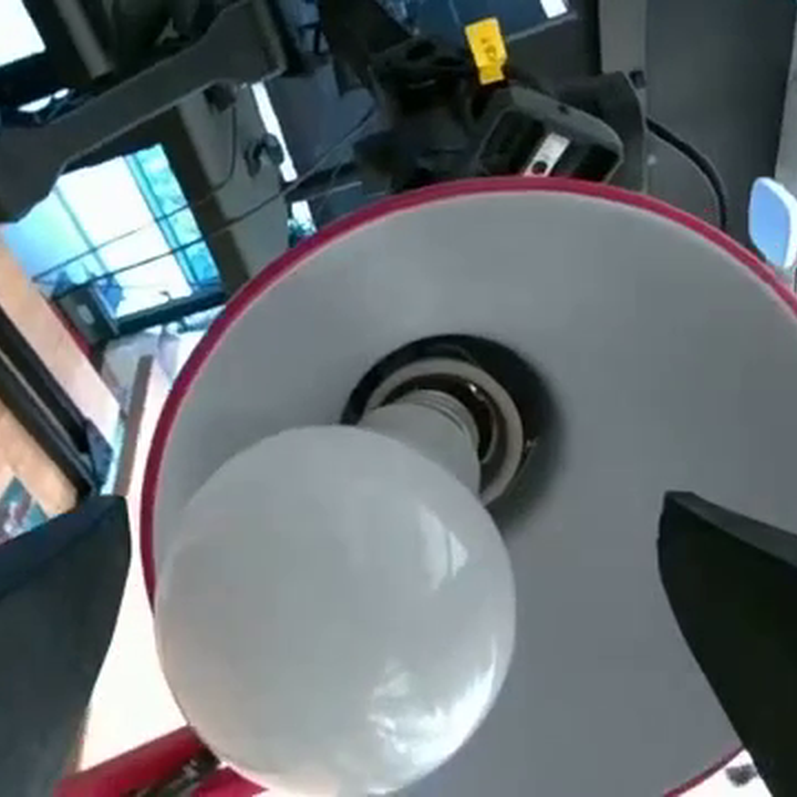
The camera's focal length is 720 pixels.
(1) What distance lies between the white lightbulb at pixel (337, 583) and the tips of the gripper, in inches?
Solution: Around 1.0 inches to the white lightbulb at pixel (337, 583).
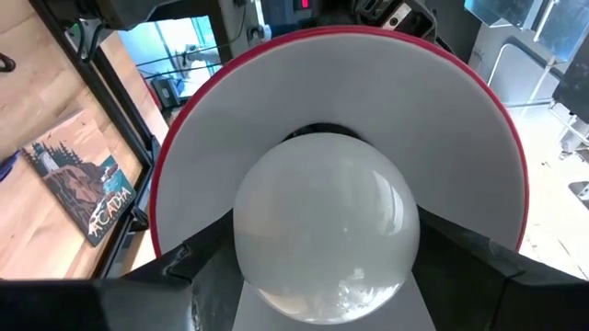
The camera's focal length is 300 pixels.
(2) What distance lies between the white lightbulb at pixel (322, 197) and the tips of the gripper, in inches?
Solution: Around 1.4 inches to the white lightbulb at pixel (322, 197).
